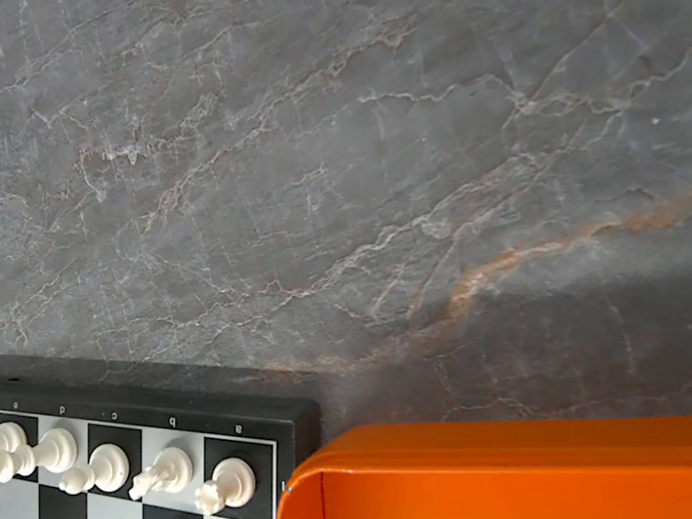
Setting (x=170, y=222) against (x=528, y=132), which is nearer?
(x=528, y=132)

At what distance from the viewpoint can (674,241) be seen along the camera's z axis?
212 millimetres

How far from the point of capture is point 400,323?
0.23 meters

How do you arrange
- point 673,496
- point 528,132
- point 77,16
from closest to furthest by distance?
point 673,496 < point 528,132 < point 77,16

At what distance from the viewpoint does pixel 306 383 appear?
0.23m

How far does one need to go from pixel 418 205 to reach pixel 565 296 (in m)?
0.06

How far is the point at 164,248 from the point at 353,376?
0.340ft

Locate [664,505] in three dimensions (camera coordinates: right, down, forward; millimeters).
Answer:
(97, 74, 201)

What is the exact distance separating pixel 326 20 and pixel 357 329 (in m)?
0.12

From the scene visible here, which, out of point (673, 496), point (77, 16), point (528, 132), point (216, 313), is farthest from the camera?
point (77, 16)

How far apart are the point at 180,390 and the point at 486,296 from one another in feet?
0.44

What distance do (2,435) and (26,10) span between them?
21.3cm

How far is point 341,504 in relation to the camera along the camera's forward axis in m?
0.22

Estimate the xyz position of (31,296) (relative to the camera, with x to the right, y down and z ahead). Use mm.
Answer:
(-169, 17, 274)

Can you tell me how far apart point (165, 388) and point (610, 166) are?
190 millimetres

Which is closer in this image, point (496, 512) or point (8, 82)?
point (496, 512)

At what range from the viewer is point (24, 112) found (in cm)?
28.4

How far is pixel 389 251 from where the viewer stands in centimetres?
23.2

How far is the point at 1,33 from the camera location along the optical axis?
0.958 ft

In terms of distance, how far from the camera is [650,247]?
214mm

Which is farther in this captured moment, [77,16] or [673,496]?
[77,16]

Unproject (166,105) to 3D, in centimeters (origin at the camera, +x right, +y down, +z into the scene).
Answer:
(-8.5, -6.8, 26.2)

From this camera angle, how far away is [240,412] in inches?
8.81
